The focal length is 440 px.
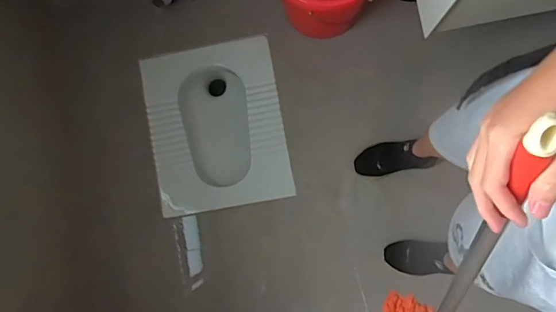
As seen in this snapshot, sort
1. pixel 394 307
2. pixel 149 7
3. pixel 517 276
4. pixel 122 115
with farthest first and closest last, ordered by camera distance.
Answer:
pixel 122 115, pixel 149 7, pixel 394 307, pixel 517 276

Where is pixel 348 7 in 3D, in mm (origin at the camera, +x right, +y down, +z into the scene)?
(194, -408, 1192)

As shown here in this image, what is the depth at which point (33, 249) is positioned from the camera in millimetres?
1510

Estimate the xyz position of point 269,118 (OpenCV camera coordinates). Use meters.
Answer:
(-0.029, -0.130, 1.500)

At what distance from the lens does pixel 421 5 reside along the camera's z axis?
44.30 inches

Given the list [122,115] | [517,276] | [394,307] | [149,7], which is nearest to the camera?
[517,276]

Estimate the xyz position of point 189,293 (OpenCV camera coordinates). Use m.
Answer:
(-0.343, 0.533, 1.680)

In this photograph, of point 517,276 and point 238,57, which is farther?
point 238,57

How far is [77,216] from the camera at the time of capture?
1617 millimetres

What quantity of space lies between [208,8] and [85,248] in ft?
3.231

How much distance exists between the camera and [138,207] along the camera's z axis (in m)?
1.722

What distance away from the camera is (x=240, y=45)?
4.948 ft

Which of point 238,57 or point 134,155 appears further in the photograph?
point 134,155

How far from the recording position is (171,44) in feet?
5.493

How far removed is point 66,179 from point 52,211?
12.9cm

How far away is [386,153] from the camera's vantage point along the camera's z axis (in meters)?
1.419

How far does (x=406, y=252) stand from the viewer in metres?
1.377

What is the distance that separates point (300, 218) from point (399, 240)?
335mm

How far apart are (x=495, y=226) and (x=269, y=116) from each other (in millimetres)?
1154

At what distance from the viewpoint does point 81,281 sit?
1536 mm

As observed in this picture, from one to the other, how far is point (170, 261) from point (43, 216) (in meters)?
0.488

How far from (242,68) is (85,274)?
92.4 cm

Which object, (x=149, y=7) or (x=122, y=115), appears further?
(x=122, y=115)
